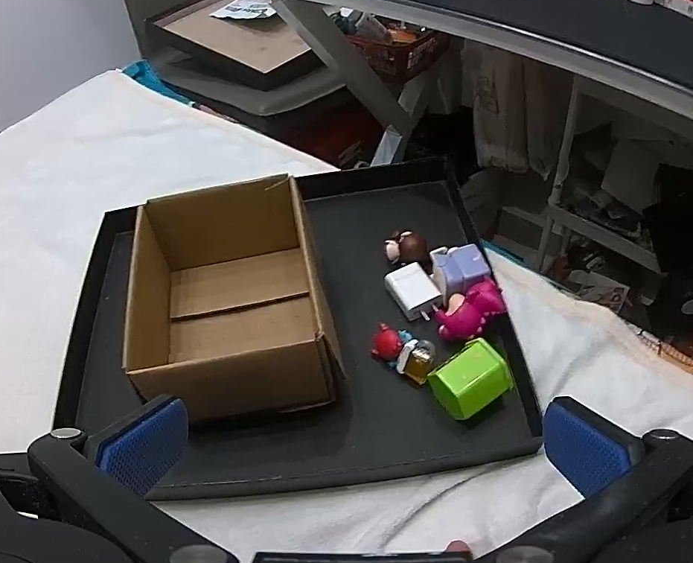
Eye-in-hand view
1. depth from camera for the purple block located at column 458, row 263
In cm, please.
51.1
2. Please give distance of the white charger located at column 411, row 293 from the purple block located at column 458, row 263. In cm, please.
5.3
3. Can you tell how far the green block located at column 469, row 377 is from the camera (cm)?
42.7
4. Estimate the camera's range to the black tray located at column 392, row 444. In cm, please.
44.4
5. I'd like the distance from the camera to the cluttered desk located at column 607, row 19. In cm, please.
46.3
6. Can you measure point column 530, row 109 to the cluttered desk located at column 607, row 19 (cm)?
36.0
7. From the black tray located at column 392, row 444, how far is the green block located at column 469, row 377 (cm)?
8.5
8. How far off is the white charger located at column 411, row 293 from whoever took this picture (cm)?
52.4
